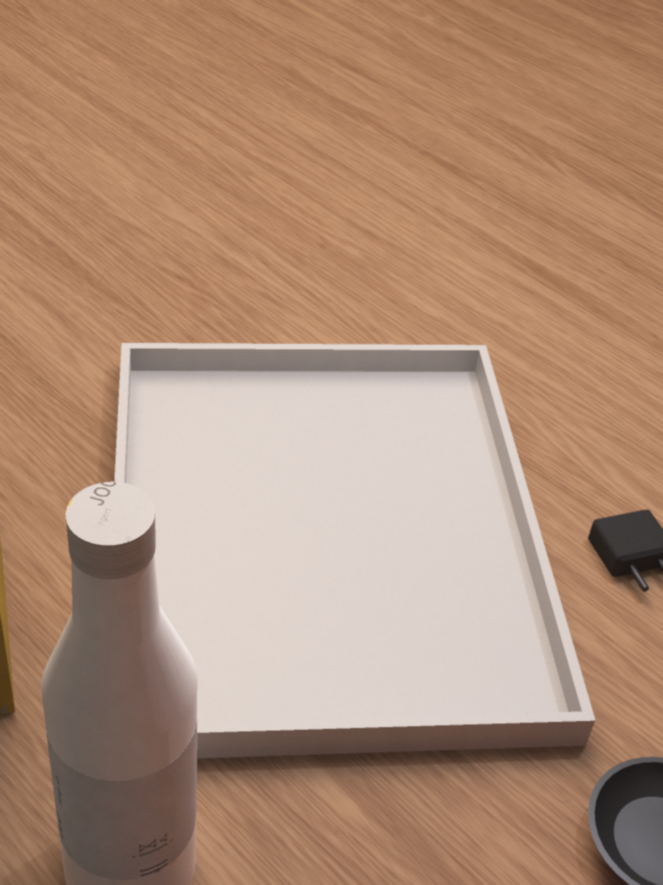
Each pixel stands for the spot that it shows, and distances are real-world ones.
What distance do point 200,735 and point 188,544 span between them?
14.4 cm

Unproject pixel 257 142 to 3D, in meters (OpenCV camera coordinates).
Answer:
(-0.064, -0.259, 1.086)

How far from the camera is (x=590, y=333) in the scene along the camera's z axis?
91.8 centimetres

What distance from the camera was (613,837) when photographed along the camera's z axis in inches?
23.90

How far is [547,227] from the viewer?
1.02m

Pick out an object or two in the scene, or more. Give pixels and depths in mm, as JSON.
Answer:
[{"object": "bottle", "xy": [121, 705], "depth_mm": 462}, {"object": "tray", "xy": [348, 549], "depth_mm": 736}]

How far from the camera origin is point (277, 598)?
0.70m

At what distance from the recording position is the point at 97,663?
455 millimetres

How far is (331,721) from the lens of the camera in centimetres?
62.3

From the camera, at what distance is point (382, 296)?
3.058 feet

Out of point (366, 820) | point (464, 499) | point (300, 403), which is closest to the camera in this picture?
point (366, 820)

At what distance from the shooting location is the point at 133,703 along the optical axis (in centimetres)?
46.3

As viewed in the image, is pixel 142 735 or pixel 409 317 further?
pixel 409 317

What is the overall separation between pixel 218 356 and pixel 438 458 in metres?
0.16

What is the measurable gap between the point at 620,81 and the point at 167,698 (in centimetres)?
94.5

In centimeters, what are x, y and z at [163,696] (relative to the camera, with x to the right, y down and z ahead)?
(-6.3, 9.4, 47.0)

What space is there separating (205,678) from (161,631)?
0.666ft

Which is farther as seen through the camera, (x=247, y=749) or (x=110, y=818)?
(x=247, y=749)
